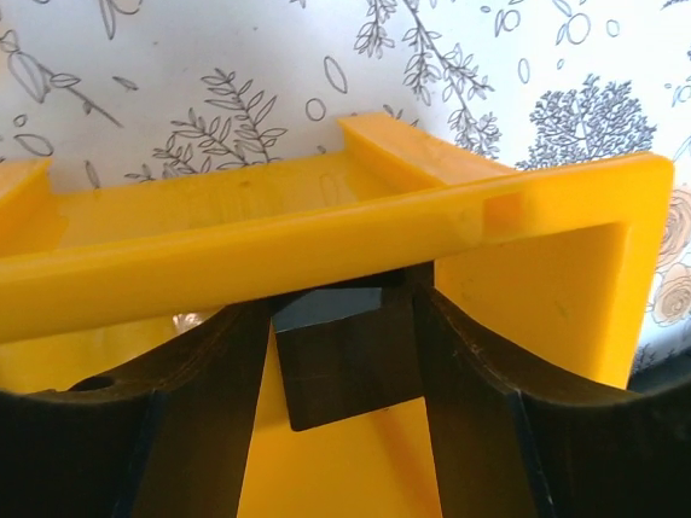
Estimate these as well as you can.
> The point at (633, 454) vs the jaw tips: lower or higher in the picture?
Lower
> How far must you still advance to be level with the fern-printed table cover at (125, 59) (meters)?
0.029 meters
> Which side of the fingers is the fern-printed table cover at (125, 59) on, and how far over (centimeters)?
Left: 5.5 centimeters
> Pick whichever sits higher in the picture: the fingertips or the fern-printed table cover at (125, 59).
The fern-printed table cover at (125, 59)
